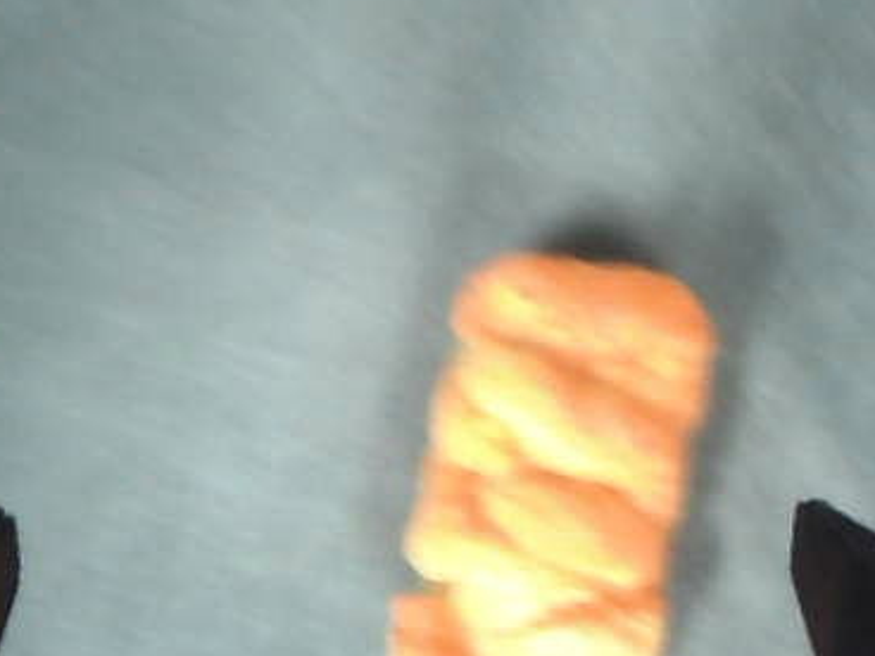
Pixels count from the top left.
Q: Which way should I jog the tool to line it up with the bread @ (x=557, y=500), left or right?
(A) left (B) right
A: (B) right
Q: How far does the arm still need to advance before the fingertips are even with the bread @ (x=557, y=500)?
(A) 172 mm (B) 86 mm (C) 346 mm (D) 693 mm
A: (B) 86 mm
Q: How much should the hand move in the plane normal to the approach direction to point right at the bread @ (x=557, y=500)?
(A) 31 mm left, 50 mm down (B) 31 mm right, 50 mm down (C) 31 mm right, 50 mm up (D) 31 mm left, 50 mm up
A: (B) 31 mm right, 50 mm down
